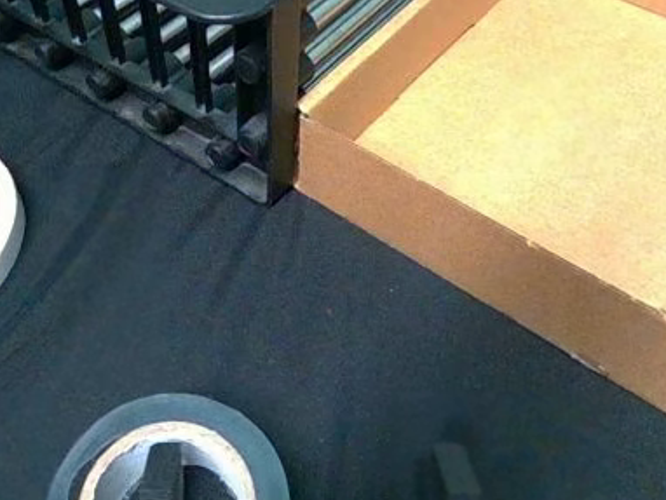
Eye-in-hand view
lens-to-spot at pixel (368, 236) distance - 9.7 inches.
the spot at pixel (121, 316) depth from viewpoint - 8.7 inches.
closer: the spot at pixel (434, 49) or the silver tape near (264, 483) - The silver tape near (264, 483).
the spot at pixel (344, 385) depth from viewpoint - 8.3 inches.
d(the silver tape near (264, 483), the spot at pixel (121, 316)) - 3.1 inches.
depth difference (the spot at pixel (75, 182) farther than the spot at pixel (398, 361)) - 1.5 inches.
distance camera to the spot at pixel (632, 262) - 9.6 inches.
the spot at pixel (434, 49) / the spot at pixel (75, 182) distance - 6.3 inches.
